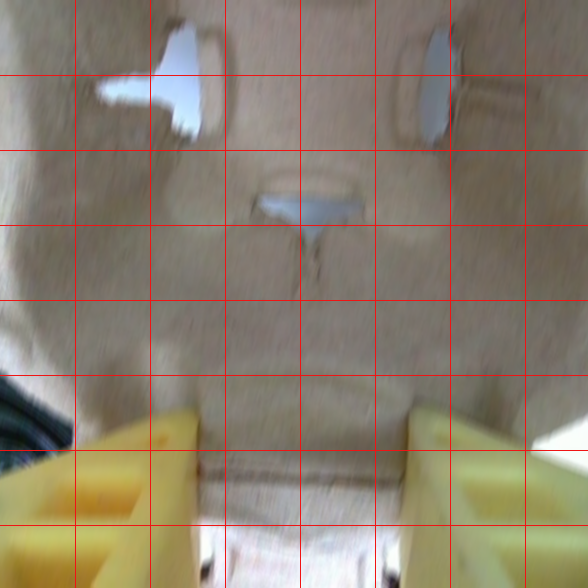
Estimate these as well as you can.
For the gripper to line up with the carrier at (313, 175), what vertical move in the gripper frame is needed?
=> up 3.2 cm
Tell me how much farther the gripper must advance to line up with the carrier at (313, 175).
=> 3.5 cm
